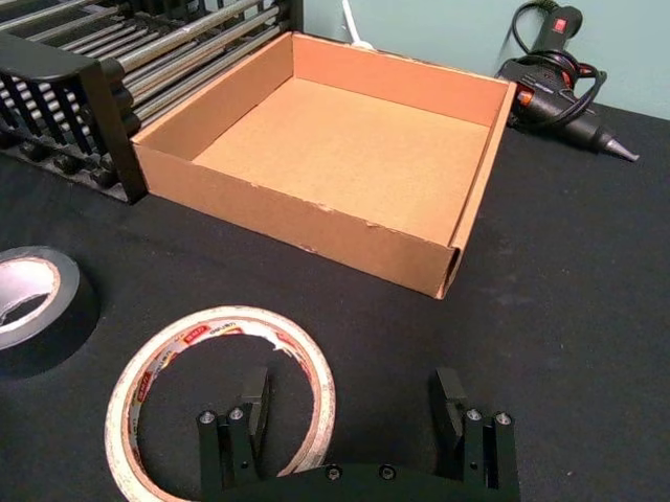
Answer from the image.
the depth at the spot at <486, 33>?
Maybe 0.395 m.
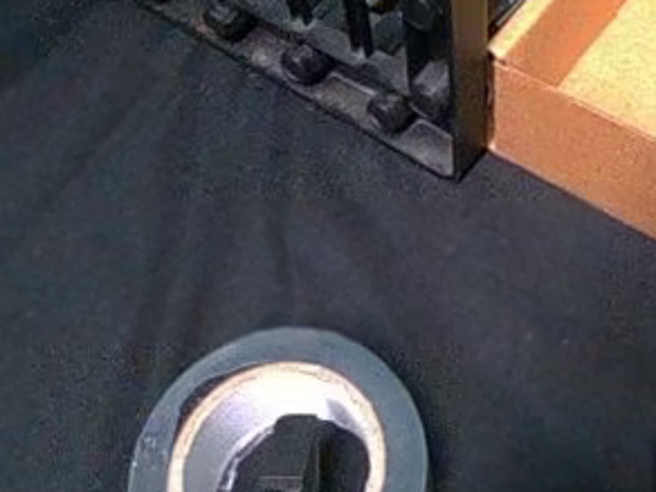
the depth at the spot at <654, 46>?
Maybe 0.251 m.
